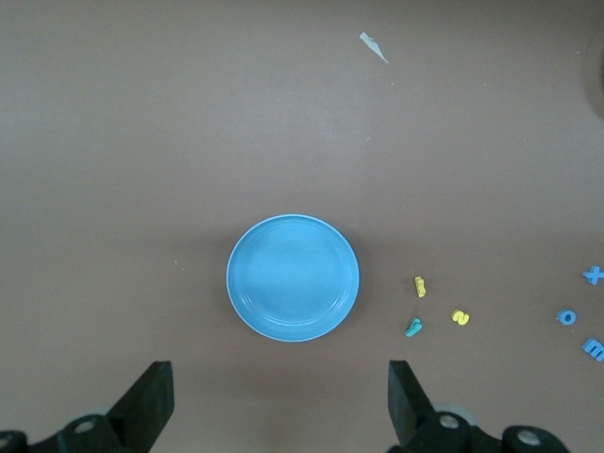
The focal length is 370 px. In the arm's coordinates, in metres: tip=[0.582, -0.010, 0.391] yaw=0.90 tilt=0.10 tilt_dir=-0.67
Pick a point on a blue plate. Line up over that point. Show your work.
Blue plate: at (293, 277)
Going straight down, the gripper lands at: (297, 222)
Offset right in the picture ~ -0.009 m
Offset up in the picture ~ -0.088 m
Picture right, in the arm's axes = (cos(yaw), sin(yaw)) = (cos(0.90), sin(0.90)) = (0.622, 0.783)
Picture up, in the arm's axes = (-sin(yaw), cos(yaw)) = (-0.783, 0.622)
Move = offset right * picture right + offset up * picture up = -0.009 * (0.622, 0.783) + (-0.088) * (-0.783, 0.622) = (0.063, -0.062) m
Target = tip + move = (0.582, -0.010) + (0.063, -0.062) = (0.645, -0.072) m
Length of the move = sqrt(0.063**2 + (-0.062)**2) = 0.088 m
Lined up before moving (within 0.02 m)? 0.088 >= 0.02, so no
